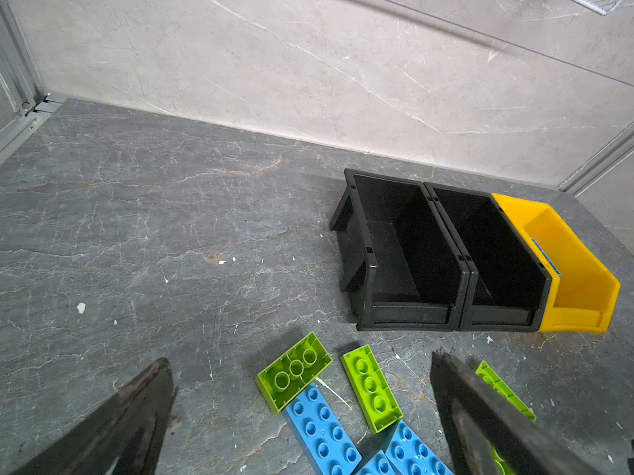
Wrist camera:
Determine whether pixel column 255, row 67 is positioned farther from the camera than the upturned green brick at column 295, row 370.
Yes.
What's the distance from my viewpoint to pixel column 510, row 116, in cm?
Pixel column 510, row 116 sits about 56.5 cm away.
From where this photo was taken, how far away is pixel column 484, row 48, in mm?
Around 460 mm.
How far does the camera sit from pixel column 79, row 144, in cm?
The camera is 34.8 cm from pixel column 79, row 144.
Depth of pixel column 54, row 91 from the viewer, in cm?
That's 41.8 cm.
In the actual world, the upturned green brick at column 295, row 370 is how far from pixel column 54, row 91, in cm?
They're about 56.9 cm apart.
